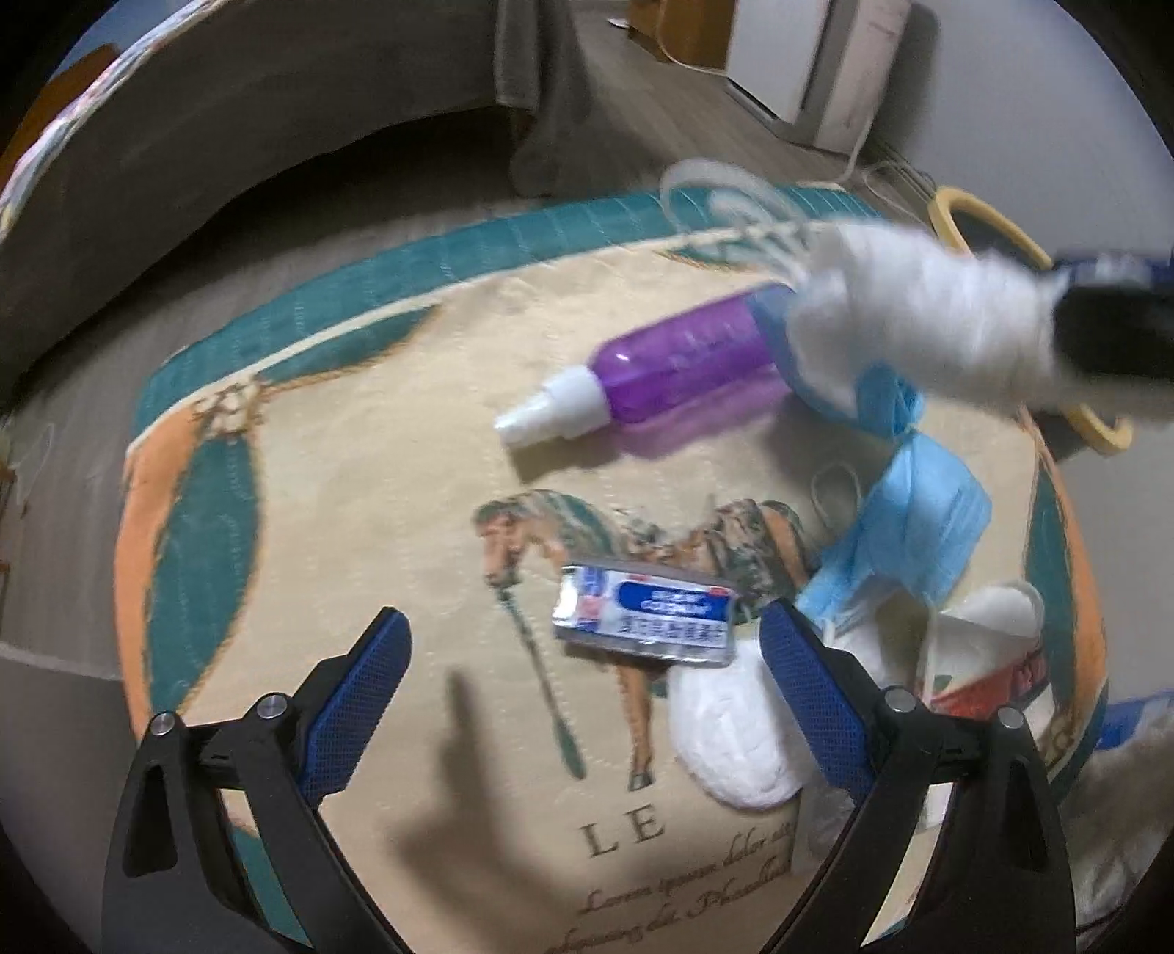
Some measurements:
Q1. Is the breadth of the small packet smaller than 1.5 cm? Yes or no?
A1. no

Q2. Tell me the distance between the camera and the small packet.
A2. 13.1 cm

